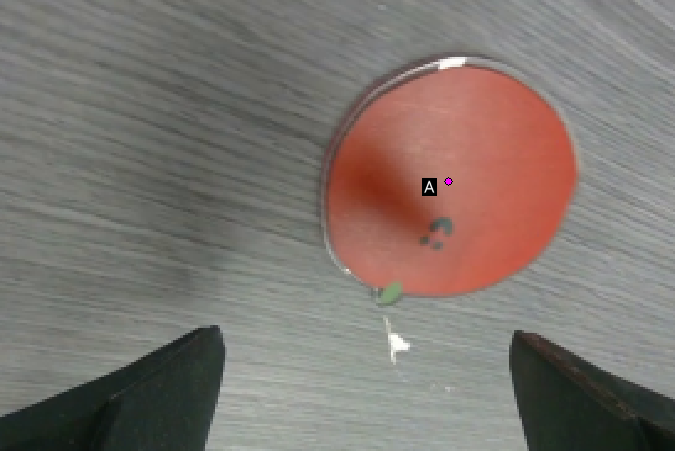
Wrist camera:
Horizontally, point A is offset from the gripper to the right.
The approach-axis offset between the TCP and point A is 47 mm.
